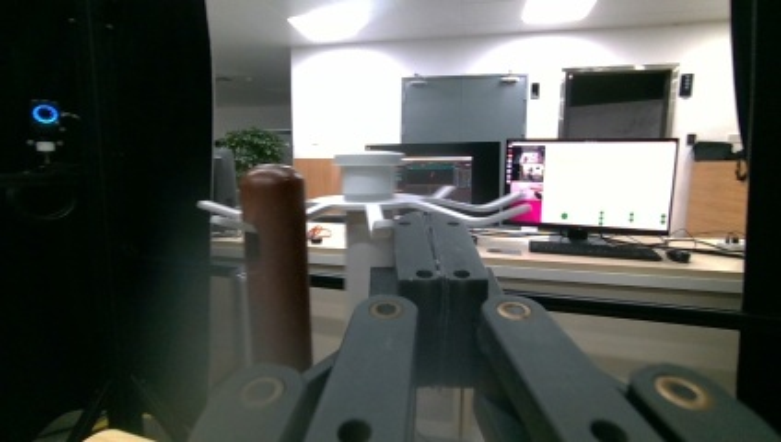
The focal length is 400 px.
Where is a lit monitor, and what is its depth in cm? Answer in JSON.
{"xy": [588, 185], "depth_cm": 151.2}
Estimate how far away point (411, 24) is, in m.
4.320
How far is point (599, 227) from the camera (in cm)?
153.8
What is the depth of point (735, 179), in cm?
340.2
